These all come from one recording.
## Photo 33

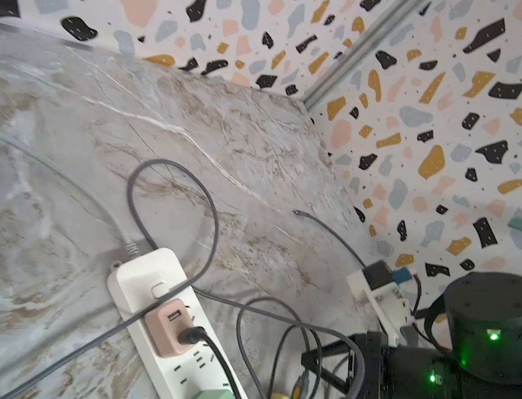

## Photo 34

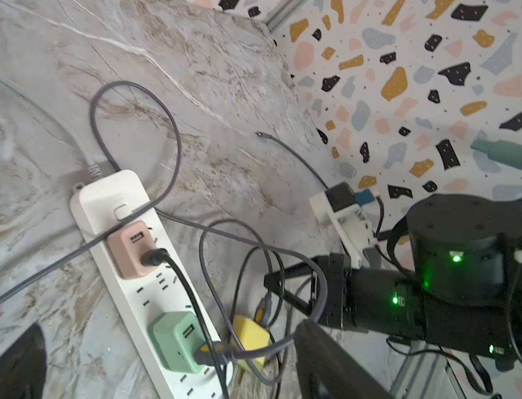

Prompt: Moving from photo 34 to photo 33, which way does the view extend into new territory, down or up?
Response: Up

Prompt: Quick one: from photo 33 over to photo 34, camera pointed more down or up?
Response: Down

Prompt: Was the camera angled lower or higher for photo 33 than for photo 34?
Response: Higher

